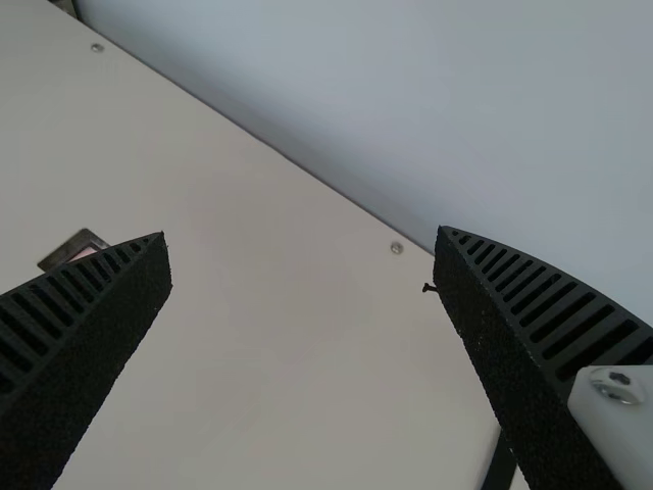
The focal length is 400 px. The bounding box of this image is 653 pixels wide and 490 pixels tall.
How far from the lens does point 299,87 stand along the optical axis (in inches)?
17.52

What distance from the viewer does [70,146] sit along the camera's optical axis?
417mm

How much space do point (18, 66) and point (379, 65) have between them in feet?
1.35

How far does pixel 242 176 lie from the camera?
1.446 feet

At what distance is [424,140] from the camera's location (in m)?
0.40

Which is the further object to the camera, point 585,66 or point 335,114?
point 335,114

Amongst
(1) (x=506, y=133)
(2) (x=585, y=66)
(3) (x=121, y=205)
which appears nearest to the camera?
(2) (x=585, y=66)

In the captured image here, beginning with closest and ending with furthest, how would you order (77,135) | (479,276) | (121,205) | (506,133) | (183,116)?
(479,276), (506,133), (121,205), (77,135), (183,116)

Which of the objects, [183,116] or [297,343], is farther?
[183,116]

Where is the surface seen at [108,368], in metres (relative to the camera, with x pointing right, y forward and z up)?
(-0.048, 0.088, -0.027)

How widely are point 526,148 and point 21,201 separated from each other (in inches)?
18.46

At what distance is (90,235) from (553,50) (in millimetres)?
418

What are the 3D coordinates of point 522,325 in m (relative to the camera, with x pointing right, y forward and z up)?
(0.039, 0.079, -0.016)

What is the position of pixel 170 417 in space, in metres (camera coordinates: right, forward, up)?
(-0.123, 0.313, -0.136)

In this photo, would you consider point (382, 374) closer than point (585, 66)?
No

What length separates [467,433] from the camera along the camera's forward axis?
0.35 metres

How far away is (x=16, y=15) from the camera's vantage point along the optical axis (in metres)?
0.49

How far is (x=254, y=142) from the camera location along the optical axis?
0.47 m

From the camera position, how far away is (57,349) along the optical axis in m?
0.07

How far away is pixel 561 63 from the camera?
0.29 metres

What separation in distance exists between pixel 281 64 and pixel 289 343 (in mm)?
298

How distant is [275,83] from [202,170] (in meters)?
0.13

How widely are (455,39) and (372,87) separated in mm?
95
